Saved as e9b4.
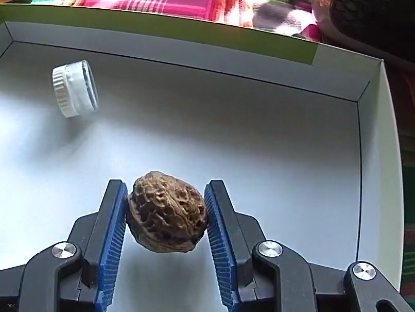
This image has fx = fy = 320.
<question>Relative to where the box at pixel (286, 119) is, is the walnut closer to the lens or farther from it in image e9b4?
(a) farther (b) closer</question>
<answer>b</answer>
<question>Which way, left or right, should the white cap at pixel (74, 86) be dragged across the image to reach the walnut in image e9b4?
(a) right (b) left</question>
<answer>a</answer>
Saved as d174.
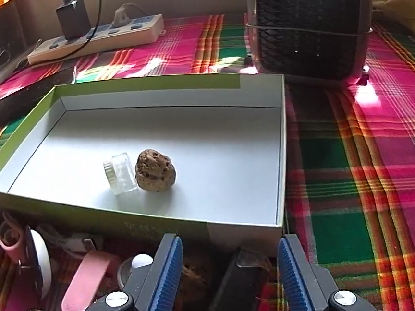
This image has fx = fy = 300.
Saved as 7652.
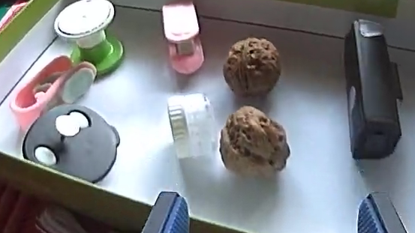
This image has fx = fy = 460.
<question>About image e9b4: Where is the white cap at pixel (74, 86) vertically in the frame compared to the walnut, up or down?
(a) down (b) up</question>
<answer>b</answer>
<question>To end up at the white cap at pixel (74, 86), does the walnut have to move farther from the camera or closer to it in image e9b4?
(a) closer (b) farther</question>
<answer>b</answer>
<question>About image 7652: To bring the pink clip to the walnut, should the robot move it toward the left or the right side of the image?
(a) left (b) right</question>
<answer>b</answer>
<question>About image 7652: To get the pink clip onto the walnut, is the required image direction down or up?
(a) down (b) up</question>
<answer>a</answer>
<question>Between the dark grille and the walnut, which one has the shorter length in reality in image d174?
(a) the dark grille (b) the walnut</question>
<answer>b</answer>
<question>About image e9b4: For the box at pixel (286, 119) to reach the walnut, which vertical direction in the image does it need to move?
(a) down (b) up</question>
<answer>a</answer>
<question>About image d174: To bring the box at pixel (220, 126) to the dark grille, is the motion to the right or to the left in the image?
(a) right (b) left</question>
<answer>a</answer>
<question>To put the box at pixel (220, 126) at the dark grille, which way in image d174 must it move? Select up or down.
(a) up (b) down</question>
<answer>a</answer>
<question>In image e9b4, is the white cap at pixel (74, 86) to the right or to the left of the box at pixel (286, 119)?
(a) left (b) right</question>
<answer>a</answer>
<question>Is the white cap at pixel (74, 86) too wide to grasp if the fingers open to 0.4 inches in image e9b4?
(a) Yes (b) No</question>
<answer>a</answer>
